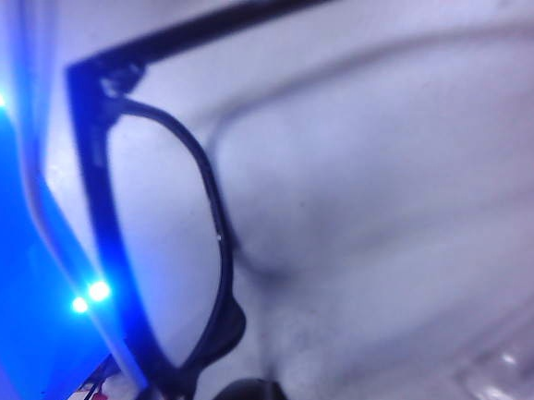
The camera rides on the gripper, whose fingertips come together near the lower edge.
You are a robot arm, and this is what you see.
> Should the gripper go up or down in the onboard camera view so it's aimed squarely at the temple @ <220, 22>? Answer in JSON.
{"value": "up"}
> depth of the temple @ <220, 22>
Report lengths in cm. No need to be exact. Answer in JSON.
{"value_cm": 11}
